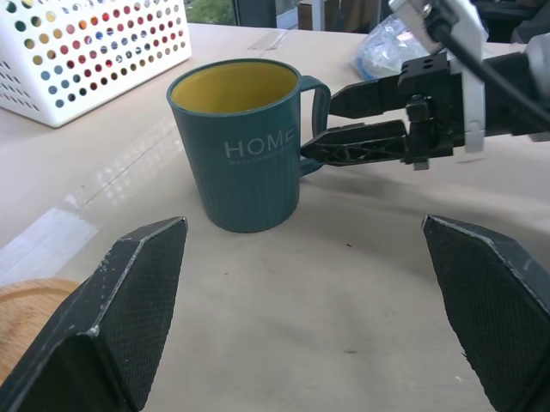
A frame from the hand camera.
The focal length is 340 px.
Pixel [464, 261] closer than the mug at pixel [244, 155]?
Yes.

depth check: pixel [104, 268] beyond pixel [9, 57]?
No.

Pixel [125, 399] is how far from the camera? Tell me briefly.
64mm, roughly.

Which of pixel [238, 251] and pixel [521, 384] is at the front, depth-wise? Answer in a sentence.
It looks like pixel [521, 384] is nearer.

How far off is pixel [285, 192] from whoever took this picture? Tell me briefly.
Looks like 221mm.

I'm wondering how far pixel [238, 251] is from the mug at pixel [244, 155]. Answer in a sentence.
It comes to 64mm.

